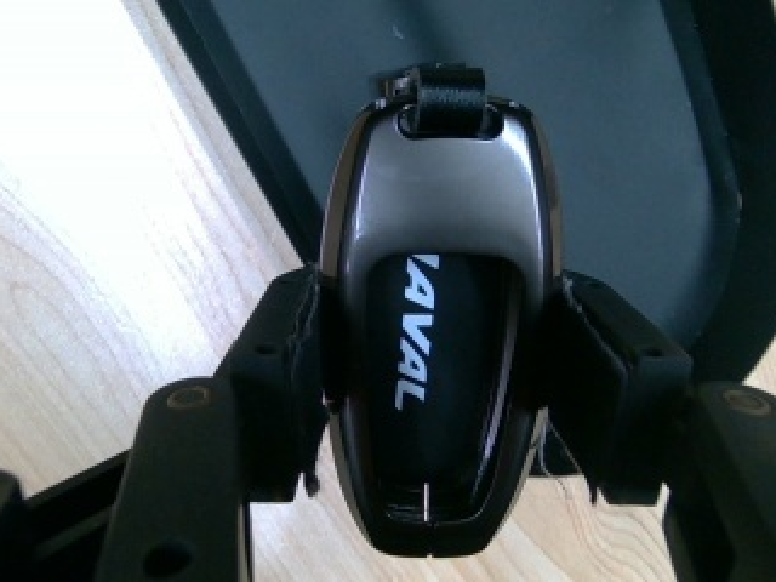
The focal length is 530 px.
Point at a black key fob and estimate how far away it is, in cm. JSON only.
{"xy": [442, 236], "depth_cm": 8.1}
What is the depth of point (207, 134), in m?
0.170
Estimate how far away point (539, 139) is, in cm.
8.1
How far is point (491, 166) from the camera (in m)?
0.079
